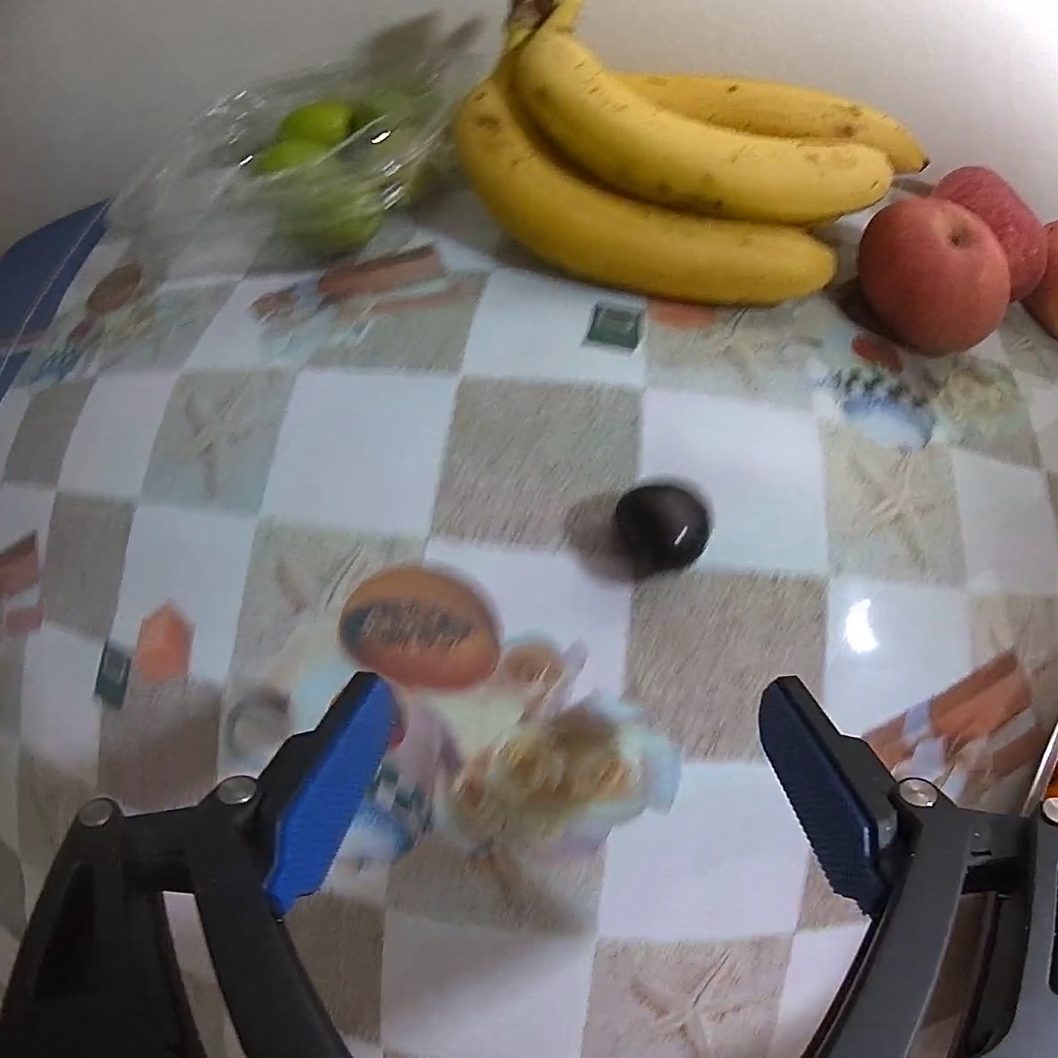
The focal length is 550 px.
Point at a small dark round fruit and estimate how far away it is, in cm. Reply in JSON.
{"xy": [663, 522], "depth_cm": 15.4}
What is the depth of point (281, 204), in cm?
18.0
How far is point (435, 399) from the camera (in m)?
0.191
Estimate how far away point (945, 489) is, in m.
0.184
